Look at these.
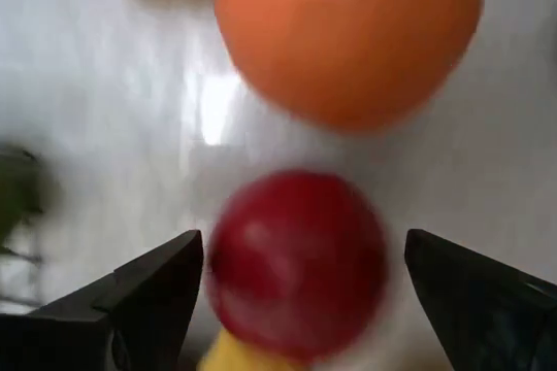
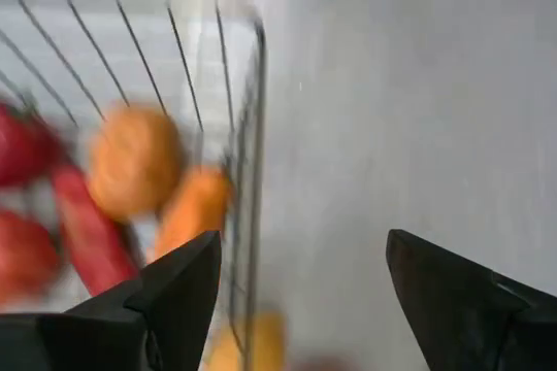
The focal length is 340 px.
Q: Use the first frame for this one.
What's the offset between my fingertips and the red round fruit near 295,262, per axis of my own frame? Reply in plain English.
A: 0.3cm left, 0.1cm down and 0.7cm back from the fingertips.
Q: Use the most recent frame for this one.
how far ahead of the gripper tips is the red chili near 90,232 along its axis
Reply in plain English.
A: 13.0cm.
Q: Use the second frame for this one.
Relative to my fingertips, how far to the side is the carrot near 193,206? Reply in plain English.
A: It comes to 7.1cm left.
